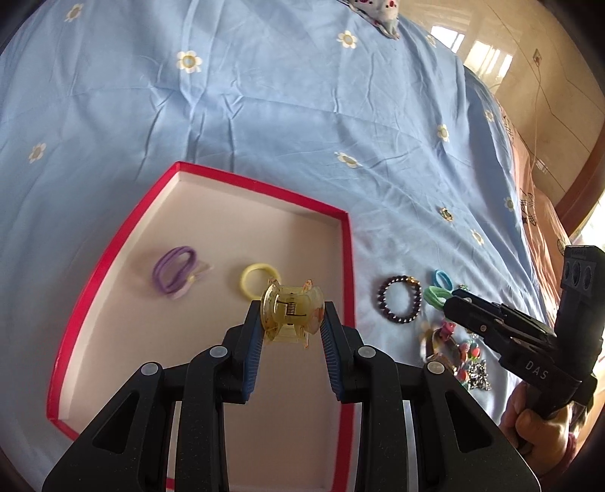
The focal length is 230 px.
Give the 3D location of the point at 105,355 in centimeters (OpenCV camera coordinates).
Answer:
(-14.2, 8.1, 12.1)

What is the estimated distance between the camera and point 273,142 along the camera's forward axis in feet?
1.12

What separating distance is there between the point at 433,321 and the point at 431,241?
123 mm

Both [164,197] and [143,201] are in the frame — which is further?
[164,197]

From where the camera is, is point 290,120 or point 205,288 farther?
point 290,120

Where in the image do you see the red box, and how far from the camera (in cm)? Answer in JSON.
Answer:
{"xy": [342, 220], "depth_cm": 27.3}

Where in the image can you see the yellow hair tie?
(260, 278)

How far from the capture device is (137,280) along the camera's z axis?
0.17 meters

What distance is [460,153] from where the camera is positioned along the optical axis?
48.7cm

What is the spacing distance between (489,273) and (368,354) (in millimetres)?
408

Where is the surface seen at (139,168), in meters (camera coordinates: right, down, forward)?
(-0.213, -0.113, 0.263)

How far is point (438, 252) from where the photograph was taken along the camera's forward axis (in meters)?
0.30

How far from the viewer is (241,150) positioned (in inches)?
12.05

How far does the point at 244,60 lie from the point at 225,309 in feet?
1.31

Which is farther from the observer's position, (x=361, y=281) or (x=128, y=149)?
(x=128, y=149)

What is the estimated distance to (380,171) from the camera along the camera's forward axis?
15.34 inches

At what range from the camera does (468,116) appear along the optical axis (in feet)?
1.58

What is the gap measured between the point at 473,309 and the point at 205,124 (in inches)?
16.43

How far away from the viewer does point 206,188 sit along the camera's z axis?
0.25m
